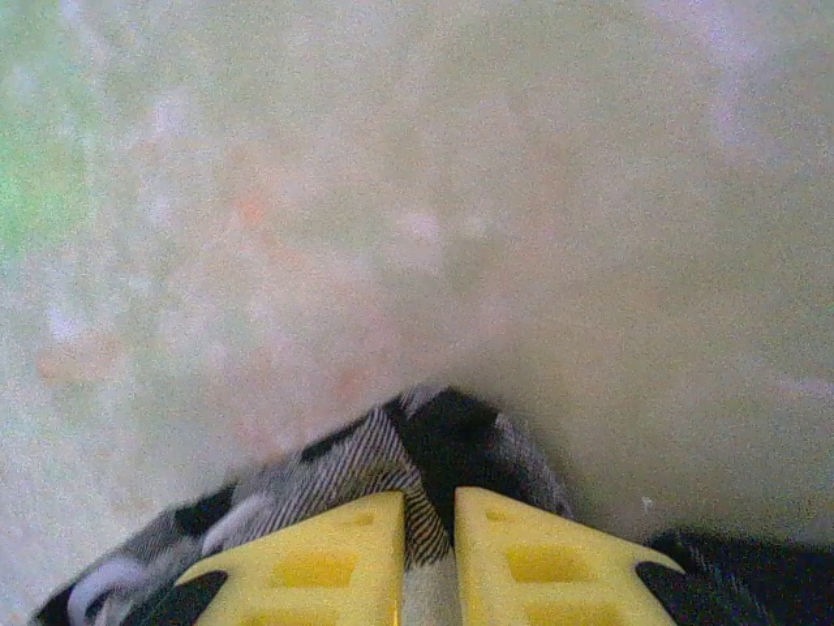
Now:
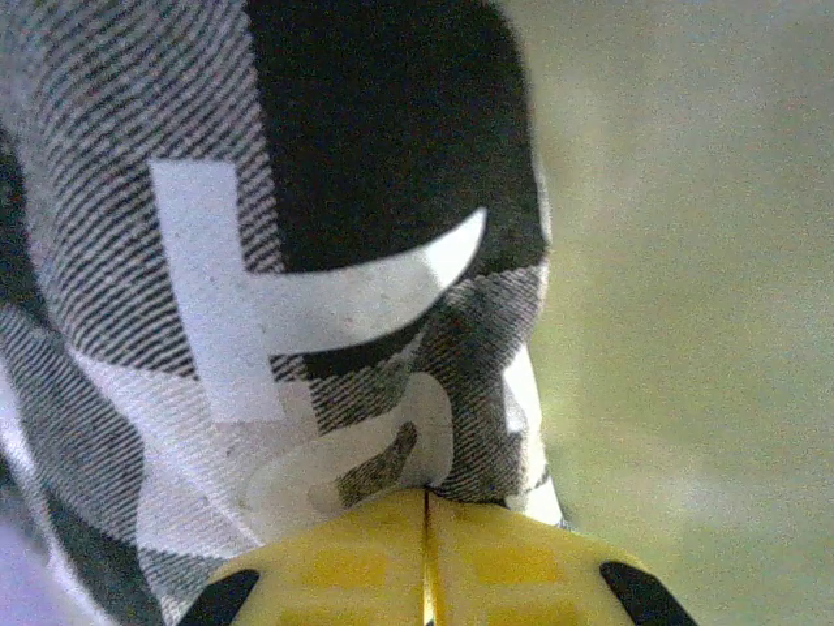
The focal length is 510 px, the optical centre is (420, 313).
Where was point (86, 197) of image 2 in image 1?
out of view
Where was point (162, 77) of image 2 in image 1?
out of view
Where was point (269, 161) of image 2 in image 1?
out of view
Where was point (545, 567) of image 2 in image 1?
on the gripper
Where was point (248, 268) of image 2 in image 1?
out of view
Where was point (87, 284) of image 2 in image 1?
out of view
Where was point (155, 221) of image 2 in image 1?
out of view
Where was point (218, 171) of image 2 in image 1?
out of view
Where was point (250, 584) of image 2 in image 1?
on the gripper
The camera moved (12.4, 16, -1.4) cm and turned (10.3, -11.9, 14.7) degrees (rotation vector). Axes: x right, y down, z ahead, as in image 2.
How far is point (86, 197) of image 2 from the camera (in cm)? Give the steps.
In image 1: out of view, so can't triangulate
Depth by eye ≈ 5.6 cm
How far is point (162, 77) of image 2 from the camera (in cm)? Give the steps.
In image 1: out of view, so can't triangulate
Depth by eye ≈ 5.2 cm
